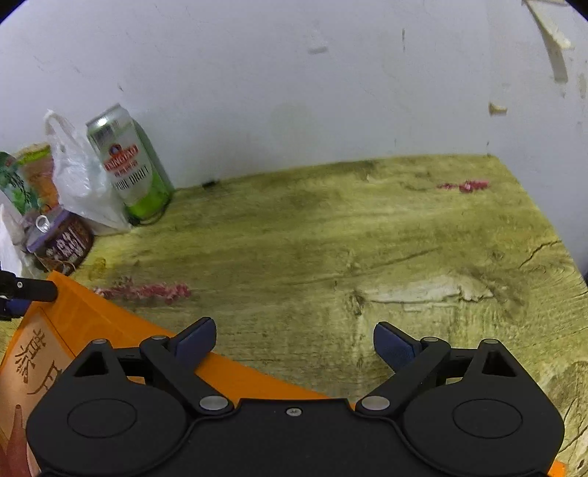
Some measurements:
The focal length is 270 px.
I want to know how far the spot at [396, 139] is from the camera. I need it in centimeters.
29.7 centimeters
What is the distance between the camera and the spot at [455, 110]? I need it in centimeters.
25.3 centimeters
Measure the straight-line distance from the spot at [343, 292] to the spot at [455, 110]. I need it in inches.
10.3 inches
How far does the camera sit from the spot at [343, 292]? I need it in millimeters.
197 millimeters
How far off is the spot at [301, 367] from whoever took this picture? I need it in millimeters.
165 millimeters
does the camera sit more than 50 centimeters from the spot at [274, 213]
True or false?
false
